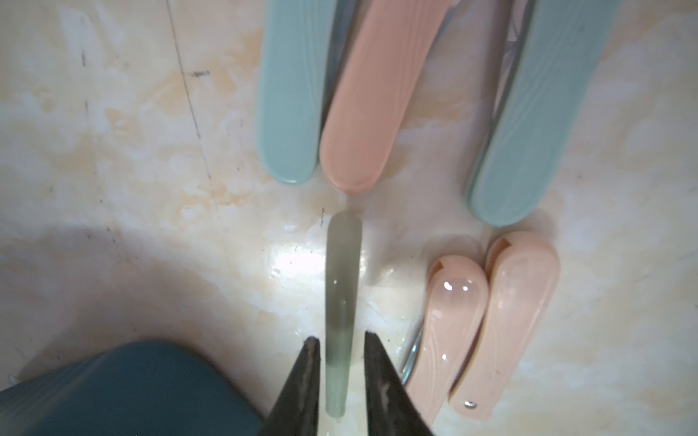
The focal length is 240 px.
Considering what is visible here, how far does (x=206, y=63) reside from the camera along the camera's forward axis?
8.2 cm

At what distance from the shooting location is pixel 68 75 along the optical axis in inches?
3.52

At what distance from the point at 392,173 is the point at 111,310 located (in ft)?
0.560

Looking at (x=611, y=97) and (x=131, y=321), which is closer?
(x=611, y=97)

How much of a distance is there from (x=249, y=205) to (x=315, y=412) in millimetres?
75

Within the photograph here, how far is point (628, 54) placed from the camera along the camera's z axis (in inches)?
2.70

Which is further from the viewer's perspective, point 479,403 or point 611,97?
point 479,403

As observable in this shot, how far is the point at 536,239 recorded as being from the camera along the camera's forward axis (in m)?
0.087

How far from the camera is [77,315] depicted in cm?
14.5

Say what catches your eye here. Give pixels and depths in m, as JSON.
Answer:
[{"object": "green fruit knife", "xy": [342, 282], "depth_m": 0.102}]

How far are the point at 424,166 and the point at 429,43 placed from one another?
0.035 metres

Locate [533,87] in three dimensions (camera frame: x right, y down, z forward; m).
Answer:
(0.053, -0.032, 0.067)

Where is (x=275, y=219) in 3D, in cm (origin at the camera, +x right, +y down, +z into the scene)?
(-2.8, 0.2, 10.3)

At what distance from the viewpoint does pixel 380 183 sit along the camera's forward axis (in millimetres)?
91

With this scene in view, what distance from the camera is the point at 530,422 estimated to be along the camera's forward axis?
5.32 inches

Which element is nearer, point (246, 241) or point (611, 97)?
point (611, 97)

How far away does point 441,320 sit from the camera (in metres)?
0.103

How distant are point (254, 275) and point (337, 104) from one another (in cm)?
8.3
